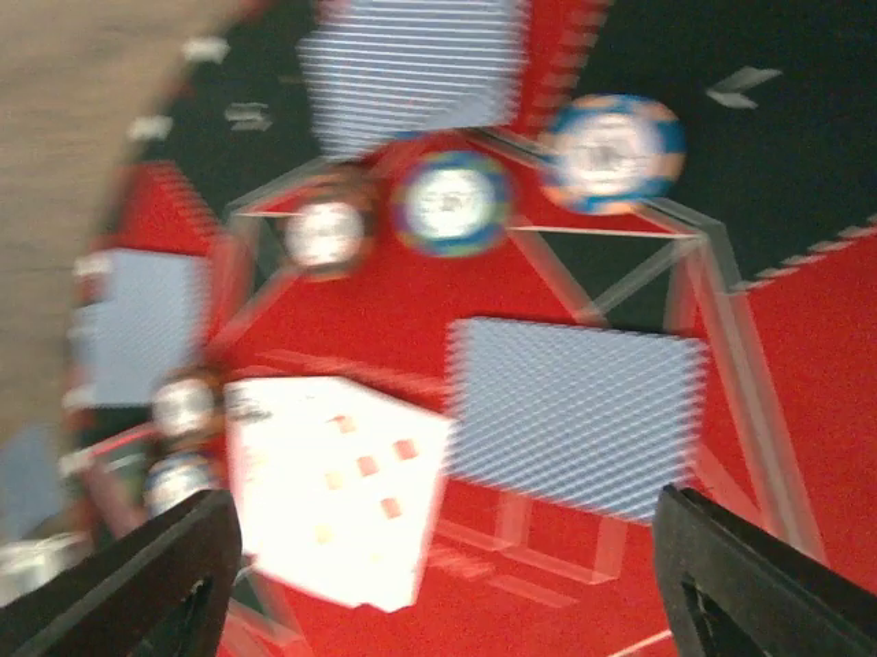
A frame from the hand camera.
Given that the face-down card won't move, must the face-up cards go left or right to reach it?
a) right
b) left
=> a)
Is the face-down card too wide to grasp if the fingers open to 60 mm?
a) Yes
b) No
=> a)
